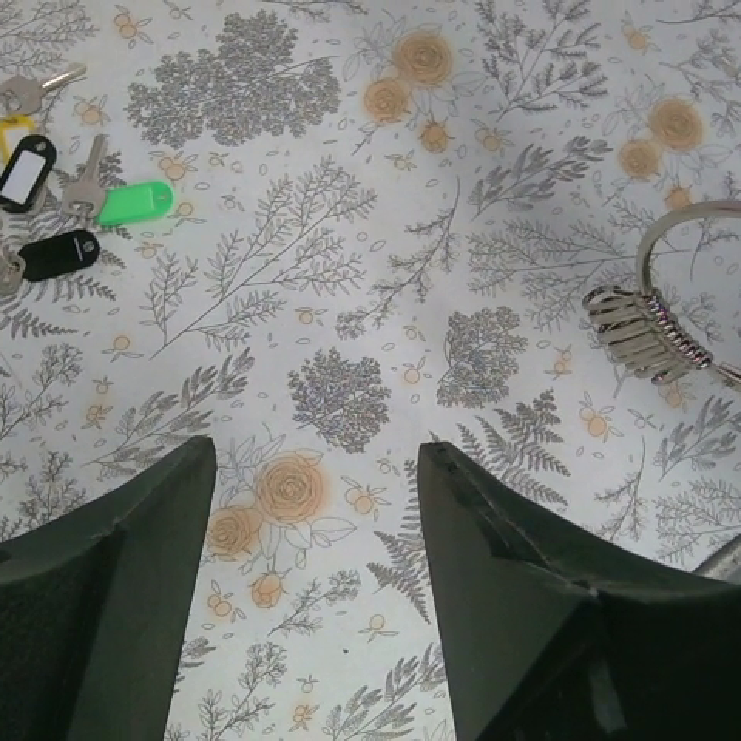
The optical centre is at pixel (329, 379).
> Relative to the camera, where is the white label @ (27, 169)? Axes are x forward, y left, z up; units are mm.
(339, 171, 119)
> What are the components, in mm, of the vector that starts at the fingertips and ends at the key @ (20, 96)? Use camera axes x forward, y left, z up.
(200, 177, 184)
